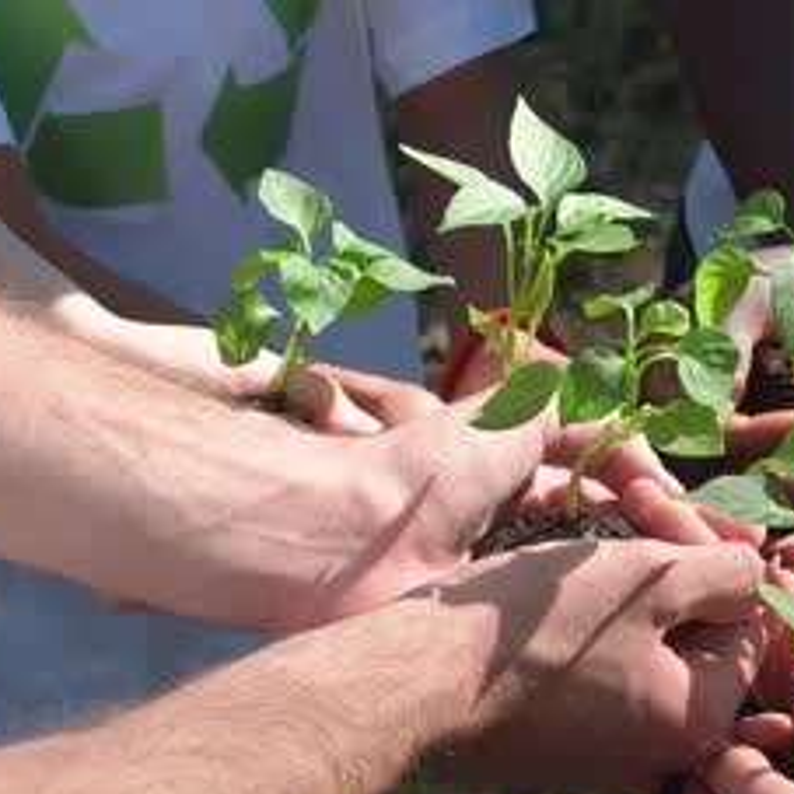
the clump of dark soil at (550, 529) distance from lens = 1055 millimetres
